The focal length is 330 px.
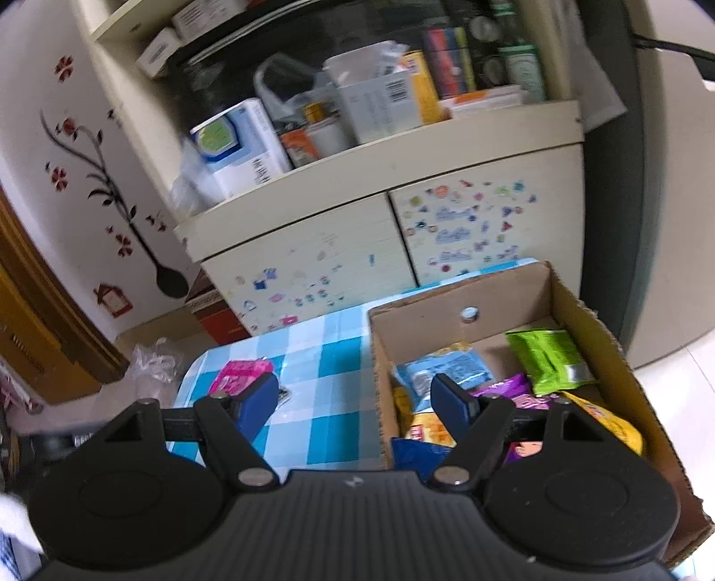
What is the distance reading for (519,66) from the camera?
0.965ft

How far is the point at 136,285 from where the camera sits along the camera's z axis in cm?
101.5

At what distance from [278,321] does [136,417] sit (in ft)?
1.36

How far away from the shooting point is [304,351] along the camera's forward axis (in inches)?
16.95

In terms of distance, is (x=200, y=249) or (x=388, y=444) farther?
(x=200, y=249)

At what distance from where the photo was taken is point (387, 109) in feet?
1.00

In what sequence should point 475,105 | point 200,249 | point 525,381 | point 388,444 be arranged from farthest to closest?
point 200,249
point 475,105
point 525,381
point 388,444

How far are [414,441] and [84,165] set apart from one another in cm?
115.4

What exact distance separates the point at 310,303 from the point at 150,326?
38.76 inches

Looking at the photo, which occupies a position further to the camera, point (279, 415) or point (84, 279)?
point (84, 279)

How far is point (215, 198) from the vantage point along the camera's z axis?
375 millimetres

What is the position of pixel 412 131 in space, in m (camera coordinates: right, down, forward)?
(0.063, -0.183, 0.324)

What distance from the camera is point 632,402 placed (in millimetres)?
176

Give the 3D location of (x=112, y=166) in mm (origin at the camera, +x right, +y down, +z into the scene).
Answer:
(-724, -406, 749)

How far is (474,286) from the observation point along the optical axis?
11.72 inches

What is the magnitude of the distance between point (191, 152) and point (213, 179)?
50 millimetres

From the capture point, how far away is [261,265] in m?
0.42

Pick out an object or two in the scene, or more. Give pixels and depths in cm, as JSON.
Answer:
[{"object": "cardboard box", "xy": [465, 297], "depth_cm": 30.3}, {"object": "cream cabinet", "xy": [358, 250], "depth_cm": 41.1}]
